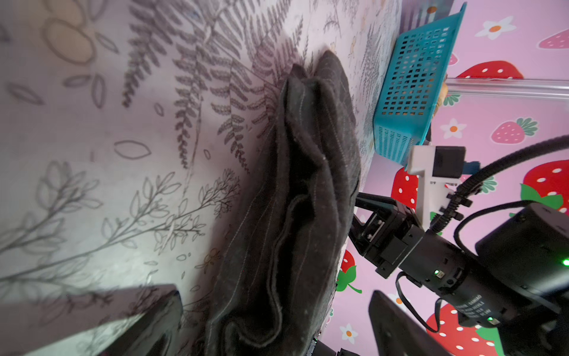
**what's the gap in depth from pixel (280, 89) to pixel (383, 178)
A: 111.9 cm
B: 57.2 cm
C: 29.2 cm**
B

**Answer this for the image: pixel (428, 171) closer to the camera than pixel (380, 157)?
A: No
B: Yes**
B

**Depth to pixel (157, 138), please.
A: 3.5 cm
B: 7.0 cm
C: 1.8 cm**
B

**please estimate depth for pixel (326, 262)
A: 18.1 cm
B: 9.2 cm**
B

**How far is it from pixel (380, 157) over to pixel (428, 171)?
A: 27.0 cm
B: 55.0 cm**
B

